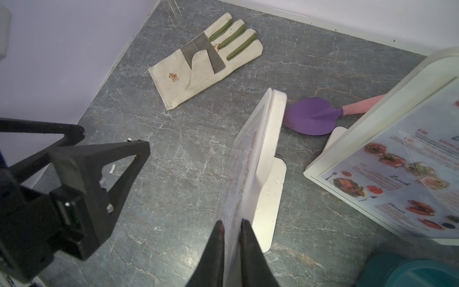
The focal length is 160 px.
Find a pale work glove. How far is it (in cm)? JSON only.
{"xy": [227, 46], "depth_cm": 37.3}
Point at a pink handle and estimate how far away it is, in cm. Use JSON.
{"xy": [361, 107], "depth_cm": 28.1}
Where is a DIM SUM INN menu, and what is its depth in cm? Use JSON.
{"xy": [399, 176], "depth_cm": 17.0}
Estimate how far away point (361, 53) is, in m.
0.323
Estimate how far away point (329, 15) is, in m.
0.339
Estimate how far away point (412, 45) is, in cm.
30.8
